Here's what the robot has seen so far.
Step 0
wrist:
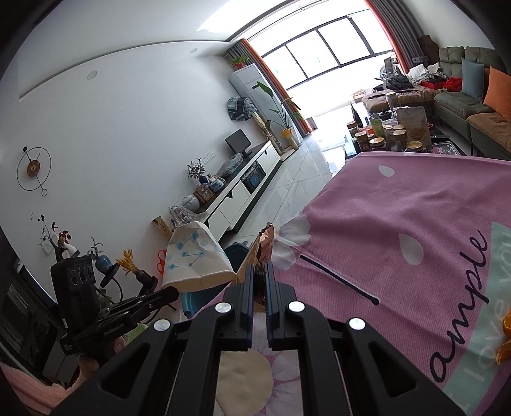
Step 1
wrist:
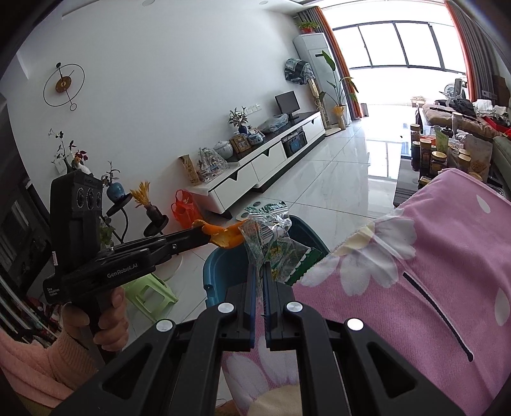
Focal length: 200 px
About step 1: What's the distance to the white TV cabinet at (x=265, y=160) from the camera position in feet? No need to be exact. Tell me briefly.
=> 6 ft, roughly.
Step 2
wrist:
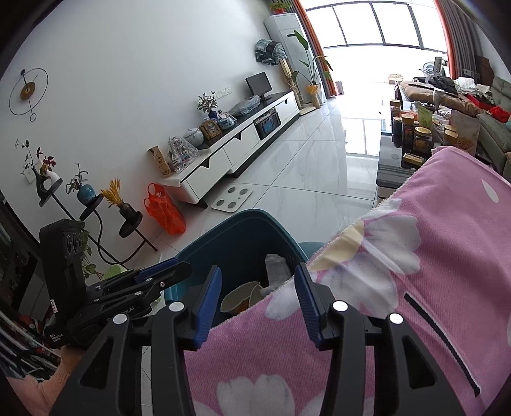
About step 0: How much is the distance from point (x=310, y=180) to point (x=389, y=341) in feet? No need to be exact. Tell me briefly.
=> Approximately 6 ft.
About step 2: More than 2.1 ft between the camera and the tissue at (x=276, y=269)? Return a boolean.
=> false
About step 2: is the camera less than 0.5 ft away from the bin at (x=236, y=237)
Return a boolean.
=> false
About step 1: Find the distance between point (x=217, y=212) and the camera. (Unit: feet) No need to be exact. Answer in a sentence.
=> The depth is 5 ft.
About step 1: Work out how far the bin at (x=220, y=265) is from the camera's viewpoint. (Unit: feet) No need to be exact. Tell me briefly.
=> Roughly 1 ft.
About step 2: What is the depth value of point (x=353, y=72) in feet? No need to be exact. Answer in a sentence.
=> That's 9 ft.
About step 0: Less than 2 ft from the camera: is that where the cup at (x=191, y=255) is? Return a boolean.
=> true
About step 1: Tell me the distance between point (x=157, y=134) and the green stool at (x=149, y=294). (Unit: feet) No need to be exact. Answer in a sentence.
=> I'd say 4 ft.
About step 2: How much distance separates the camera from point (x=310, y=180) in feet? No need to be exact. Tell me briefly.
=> Somewhere near 4 ft.
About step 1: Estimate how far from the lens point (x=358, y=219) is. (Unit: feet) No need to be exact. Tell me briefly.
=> Around 4 ft.
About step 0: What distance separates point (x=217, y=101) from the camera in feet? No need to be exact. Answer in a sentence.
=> It's about 8 ft away.
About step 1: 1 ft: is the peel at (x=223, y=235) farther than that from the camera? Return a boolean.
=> false
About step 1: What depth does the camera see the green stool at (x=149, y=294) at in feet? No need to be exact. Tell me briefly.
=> 4 ft or so.
